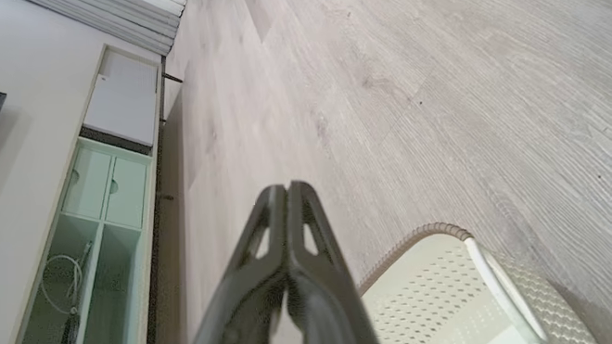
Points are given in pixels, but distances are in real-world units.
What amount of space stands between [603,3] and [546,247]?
0.981 feet

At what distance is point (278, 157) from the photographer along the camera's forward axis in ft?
4.222

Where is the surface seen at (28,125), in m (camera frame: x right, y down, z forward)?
(-1.434, -0.234, 2.310)

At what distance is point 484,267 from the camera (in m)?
0.436

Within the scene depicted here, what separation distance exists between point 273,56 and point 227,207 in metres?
0.531

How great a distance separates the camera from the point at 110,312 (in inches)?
67.06

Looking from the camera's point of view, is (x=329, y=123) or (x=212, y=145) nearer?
(x=329, y=123)

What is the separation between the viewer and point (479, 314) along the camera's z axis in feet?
1.913

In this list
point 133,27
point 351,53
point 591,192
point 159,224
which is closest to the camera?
point 591,192

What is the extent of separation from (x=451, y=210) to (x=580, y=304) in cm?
21.7

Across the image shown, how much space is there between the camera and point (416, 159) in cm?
78.3

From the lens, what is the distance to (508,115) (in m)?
0.638

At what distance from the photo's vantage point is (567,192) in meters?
0.544

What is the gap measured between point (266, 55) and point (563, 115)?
1183mm

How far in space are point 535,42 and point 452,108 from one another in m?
0.157

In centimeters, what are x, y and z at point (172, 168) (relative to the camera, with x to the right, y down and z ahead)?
(-71.8, -1.7, 246.7)

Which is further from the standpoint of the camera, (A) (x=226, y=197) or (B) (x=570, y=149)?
(A) (x=226, y=197)

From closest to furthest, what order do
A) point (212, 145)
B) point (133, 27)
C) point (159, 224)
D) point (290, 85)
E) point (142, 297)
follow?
point (290, 85), point (142, 297), point (212, 145), point (159, 224), point (133, 27)

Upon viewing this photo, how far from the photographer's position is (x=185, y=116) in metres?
2.518

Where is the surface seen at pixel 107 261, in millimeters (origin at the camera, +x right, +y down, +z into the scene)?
(-749, 336, 1755)

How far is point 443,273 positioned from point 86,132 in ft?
6.082

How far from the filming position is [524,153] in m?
0.604
